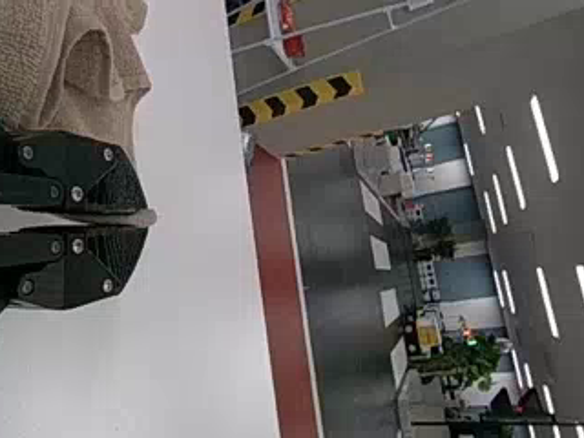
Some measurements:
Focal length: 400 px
Judging from the image, how far is the spot at pixel x=575, y=179 from the spot at pixel x=382, y=214 (m)? A rough figure will do. Digits only.
4.2
Find the distance between the spot at pixel x=382, y=214 and the camera. I need it in m. A rough figure will do. Digits only.
8.8
Give me the range from the camera to the spot at pixel x=281, y=44. I need it in m. A rough figure will do. Digits only.
1.9
Please give distance of the spot at pixel x=420, y=168 from the spot at pixel x=579, y=123. I need it in m. A rough figure will do. Digits only.
7.5
Order the spot at pixel x=342, y=53 and the spot at pixel x=575, y=179 by distance to the camera: which is closest?
spot at pixel x=342, y=53
How far is the spot at pixel x=281, y=44 from the spot at pixel x=318, y=59 (m)? A rough figure will do. Digits only.
0.2
Looking at this photo, is the spot at pixel x=579, y=123 or the spot at pixel x=318, y=59 farther from where the picture was taken?
spot at pixel x=579, y=123
How far from the camera would you say the spot at pixel x=420, y=168 is (m)? A rough figure will do. Digits only.
11.9
